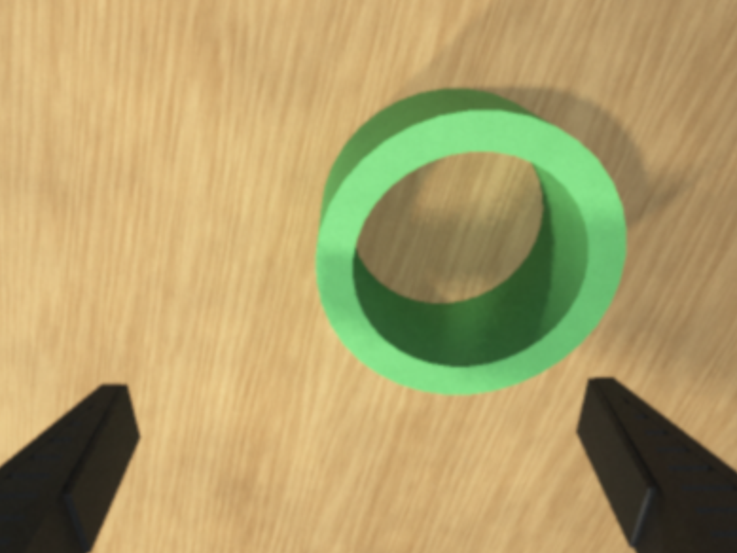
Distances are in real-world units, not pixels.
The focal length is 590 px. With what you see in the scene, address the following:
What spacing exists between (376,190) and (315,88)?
2.25 inches

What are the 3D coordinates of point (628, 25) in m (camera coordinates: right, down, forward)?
(0.090, -0.087, 0.206)

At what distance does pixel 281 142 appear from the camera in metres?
0.218

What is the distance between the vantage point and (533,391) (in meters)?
0.271

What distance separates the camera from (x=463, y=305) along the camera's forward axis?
9.66 inches

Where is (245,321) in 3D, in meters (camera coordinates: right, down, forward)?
(-0.053, 0.019, 0.250)

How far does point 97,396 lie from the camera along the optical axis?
0.353 ft

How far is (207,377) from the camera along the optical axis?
0.261 m

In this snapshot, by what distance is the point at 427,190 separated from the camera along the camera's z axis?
0.749 feet

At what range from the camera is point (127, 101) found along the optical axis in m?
0.209

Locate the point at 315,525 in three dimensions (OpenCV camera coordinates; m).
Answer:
(-0.027, 0.128, 0.302)

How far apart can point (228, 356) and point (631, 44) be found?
200 mm

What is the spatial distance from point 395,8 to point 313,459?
201mm

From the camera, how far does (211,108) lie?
0.695ft

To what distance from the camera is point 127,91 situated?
208 mm
